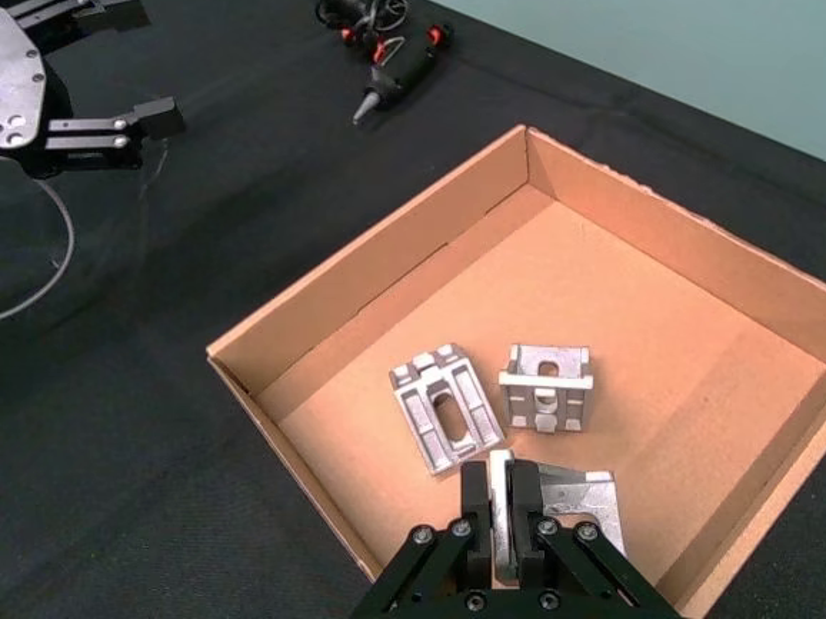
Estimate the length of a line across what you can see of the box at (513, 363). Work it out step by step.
Real size ≈ 20.0 cm
Edges: (349, 244), (757, 540)
Size in the image = √((757 - 349)² + (540 - 244)²) = 504 px
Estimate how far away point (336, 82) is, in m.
0.44
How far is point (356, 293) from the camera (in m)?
0.29
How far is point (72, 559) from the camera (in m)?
0.23
